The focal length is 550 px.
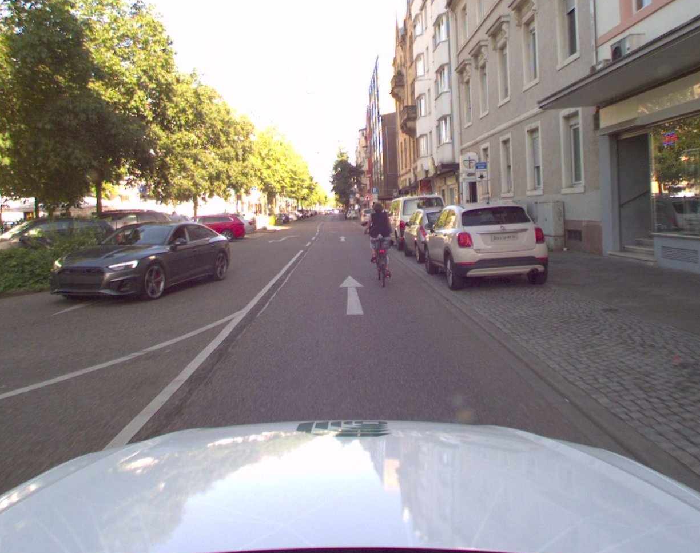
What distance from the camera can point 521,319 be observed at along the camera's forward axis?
7.38 m

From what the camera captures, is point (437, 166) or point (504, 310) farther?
point (437, 166)

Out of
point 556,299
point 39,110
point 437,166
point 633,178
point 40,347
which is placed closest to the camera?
point 40,347

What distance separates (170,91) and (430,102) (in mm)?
19225

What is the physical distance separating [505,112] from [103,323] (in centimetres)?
1721

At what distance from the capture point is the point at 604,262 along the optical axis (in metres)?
12.2

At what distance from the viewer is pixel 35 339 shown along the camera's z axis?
6784 millimetres

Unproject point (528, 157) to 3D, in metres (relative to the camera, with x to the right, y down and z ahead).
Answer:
(5.98, -3.97, 18.48)

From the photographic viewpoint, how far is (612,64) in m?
9.61

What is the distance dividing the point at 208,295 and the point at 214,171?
89.9 ft

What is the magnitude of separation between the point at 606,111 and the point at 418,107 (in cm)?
2886

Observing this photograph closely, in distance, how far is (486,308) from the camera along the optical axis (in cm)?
828

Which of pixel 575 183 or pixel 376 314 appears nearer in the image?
pixel 376 314

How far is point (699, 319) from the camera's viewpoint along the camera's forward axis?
675 cm

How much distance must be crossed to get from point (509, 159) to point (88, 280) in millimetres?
16426

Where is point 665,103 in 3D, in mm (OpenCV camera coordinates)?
(5932, -3218, 10302)

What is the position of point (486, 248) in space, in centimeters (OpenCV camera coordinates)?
(240, -51, 988)

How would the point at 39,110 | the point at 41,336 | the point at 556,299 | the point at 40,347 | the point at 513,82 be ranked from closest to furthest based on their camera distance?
1. the point at 40,347
2. the point at 41,336
3. the point at 556,299
4. the point at 39,110
5. the point at 513,82

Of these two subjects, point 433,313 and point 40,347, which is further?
point 433,313

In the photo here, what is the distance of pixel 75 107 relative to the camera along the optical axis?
13983 mm

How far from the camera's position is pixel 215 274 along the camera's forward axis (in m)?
12.6

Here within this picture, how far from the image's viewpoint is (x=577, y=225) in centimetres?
1507

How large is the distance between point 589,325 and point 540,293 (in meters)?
2.43
